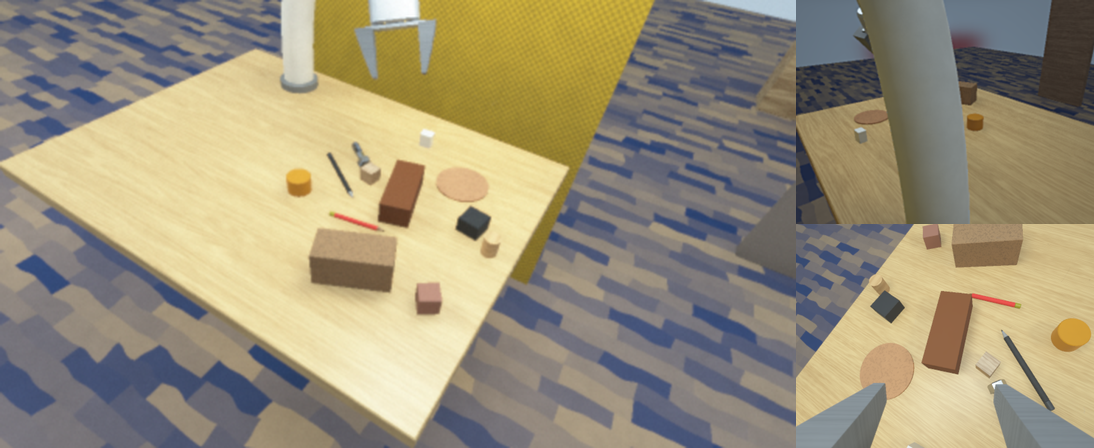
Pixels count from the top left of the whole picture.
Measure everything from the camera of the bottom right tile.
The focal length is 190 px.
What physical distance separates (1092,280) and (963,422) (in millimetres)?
324

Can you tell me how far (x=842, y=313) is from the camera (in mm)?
1190

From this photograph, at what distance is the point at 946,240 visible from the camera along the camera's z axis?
1.401ft

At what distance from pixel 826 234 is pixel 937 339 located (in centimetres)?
166.7

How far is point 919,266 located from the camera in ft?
1.36

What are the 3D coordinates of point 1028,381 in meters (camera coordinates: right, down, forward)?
(0.128, 0.070, 0.298)

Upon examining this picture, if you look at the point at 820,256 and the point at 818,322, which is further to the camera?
the point at 820,256

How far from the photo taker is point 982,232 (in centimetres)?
33.7

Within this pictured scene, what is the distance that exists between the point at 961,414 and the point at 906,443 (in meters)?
0.10

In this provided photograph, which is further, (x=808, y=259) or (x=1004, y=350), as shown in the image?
(x=808, y=259)

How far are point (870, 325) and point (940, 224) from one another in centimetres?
27.9

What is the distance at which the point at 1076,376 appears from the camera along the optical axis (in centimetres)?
28.9

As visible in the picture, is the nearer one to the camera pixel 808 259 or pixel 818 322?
pixel 818 322

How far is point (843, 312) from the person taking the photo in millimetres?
1191

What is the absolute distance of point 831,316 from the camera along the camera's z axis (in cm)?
119.6

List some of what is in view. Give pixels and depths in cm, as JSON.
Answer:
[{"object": "coaster", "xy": [888, 368], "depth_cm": 34.2}, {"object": "block", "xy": [948, 332], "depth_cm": 30.4}, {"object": "cylinder", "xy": [1070, 334], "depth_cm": 28.0}, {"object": "pen", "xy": [1028, 372], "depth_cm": 29.4}]

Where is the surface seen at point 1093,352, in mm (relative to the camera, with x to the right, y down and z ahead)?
(228, 25, 297)

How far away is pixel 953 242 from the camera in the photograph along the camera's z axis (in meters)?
0.34
